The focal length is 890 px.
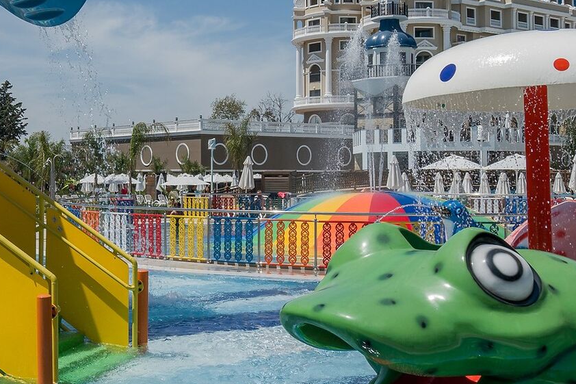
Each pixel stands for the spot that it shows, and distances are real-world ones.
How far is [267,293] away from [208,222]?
11.0ft

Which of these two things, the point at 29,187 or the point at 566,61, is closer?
the point at 566,61

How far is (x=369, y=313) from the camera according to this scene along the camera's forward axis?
18.2 feet

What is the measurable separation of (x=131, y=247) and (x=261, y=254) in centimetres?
323

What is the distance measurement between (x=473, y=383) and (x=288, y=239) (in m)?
10.8

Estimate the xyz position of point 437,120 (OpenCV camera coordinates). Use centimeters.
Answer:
(265, -130, 1664)

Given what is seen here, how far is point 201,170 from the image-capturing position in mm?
56995

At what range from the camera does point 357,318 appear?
5515 millimetres

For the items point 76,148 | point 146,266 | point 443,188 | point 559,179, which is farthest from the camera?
point 76,148

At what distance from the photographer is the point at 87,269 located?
34.7 ft

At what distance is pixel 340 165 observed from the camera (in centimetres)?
6588

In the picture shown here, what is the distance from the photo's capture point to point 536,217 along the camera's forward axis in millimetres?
8348

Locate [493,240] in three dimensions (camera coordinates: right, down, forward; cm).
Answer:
(128, 30, 596)

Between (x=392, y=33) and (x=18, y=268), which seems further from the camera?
(x=392, y=33)

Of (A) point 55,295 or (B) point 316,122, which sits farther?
(B) point 316,122

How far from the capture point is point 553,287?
20.0 ft

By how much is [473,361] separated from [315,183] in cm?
5627

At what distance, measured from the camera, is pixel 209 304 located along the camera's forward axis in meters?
14.3

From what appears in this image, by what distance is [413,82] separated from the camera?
8335mm

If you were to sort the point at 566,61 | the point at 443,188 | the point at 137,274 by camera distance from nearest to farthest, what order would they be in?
the point at 566,61, the point at 137,274, the point at 443,188

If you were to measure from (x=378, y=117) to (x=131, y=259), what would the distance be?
55.2 m

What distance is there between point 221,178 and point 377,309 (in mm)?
46903

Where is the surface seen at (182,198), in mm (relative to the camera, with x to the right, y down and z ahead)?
(-3506, 235, 29815)
